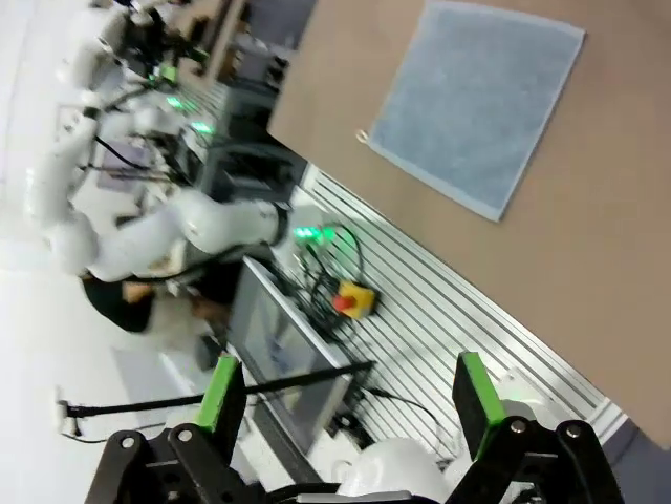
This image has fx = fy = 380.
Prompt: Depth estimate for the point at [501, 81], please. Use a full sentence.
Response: The point at [501, 81] lies at roughly 20.7 inches from the camera.

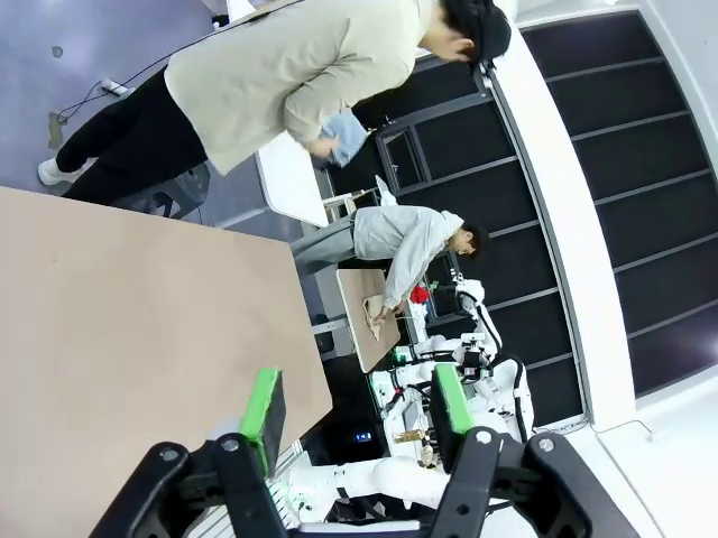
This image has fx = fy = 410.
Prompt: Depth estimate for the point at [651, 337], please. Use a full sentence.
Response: The point at [651, 337] lies at roughly 163.2 inches from the camera.

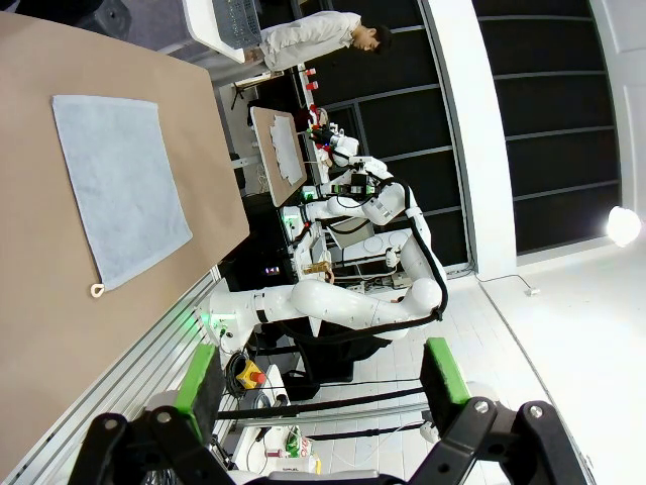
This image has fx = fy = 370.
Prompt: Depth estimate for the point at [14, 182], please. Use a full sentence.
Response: The point at [14, 182] lies at roughly 14.4 inches from the camera.

